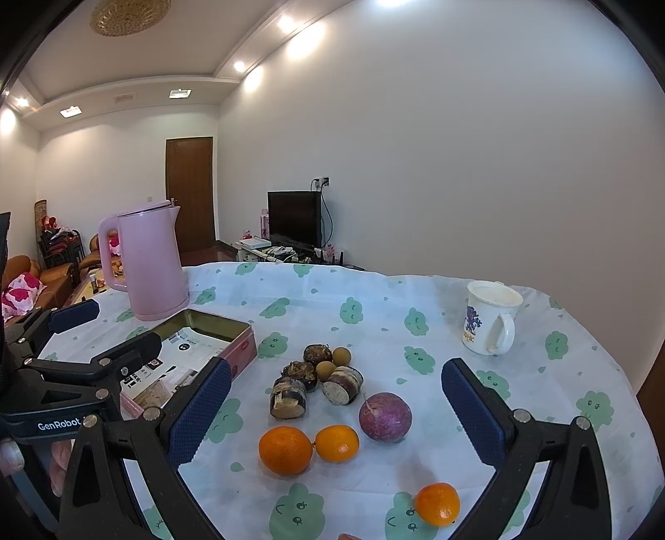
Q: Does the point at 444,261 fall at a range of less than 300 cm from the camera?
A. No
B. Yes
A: B
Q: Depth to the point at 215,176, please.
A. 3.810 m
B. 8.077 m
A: A
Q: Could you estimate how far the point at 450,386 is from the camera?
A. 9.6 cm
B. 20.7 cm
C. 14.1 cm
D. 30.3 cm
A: A
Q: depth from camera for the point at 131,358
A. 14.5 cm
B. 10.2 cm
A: B
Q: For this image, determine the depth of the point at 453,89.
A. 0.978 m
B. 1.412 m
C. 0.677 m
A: A
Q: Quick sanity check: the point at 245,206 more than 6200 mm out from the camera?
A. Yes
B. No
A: B
